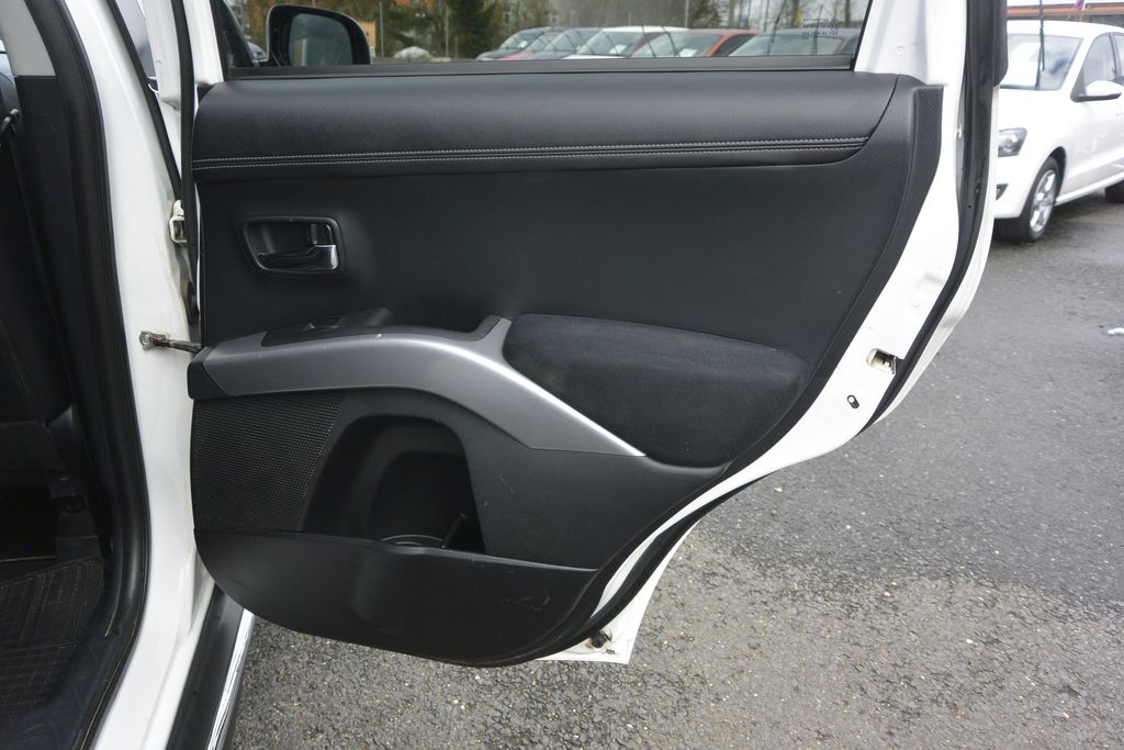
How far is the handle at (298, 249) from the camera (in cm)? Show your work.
Endpoints: (246, 245), (339, 245)
Actual size ≈ 10.8 cm
Apparent size = 339 - 246 = 93 px
Focal length ≈ 840 px
Depth = focal length × actual size / apparent size = 840 × 10.8 / 93 = 97.5 cm
